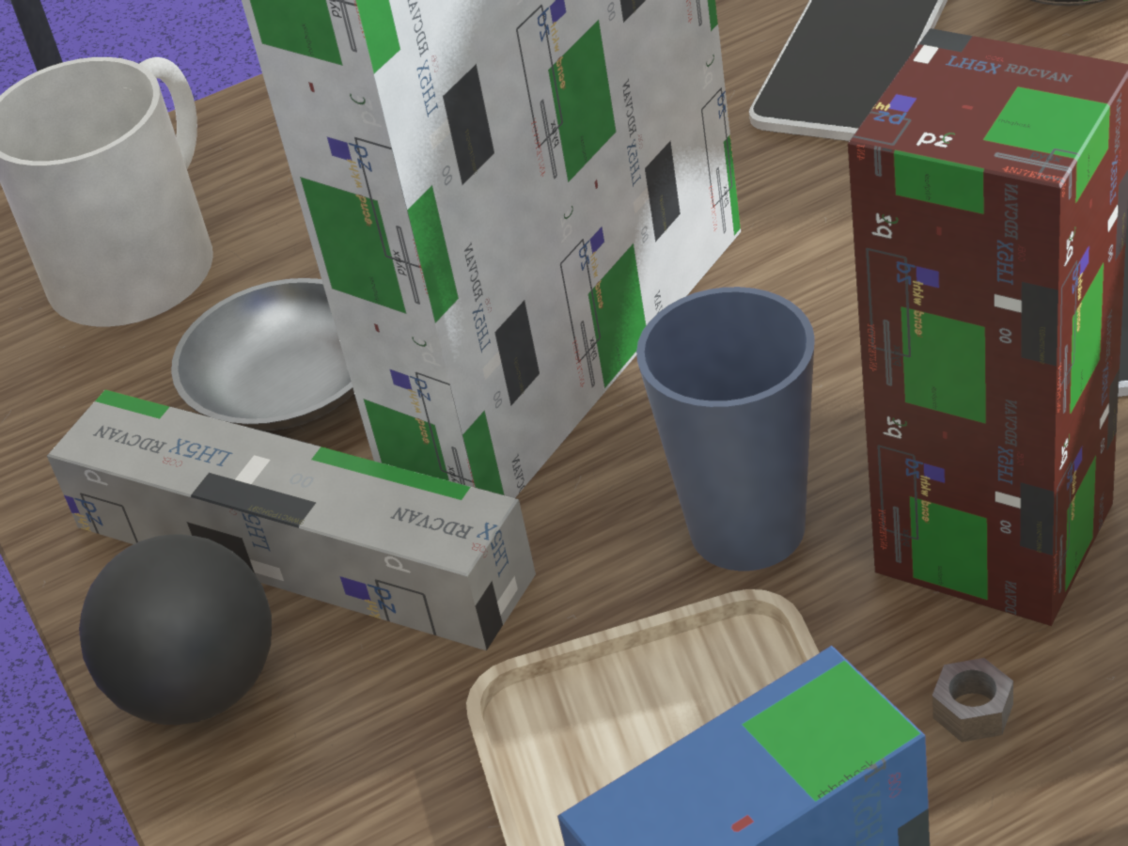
distance from camera to pixel (x=838, y=751)? Report lengths in metres. -> 0.576 meters
distance from camera to the bowl @ (x=264, y=357)? Report lengths in metres. -> 0.976 meters
distance from camera to the nut @ (x=973, y=682)? Report lengths in metres. -> 0.783 meters
distance from camera to the box @ (x=991, y=315)? Report lengths in metres. -> 0.712 meters
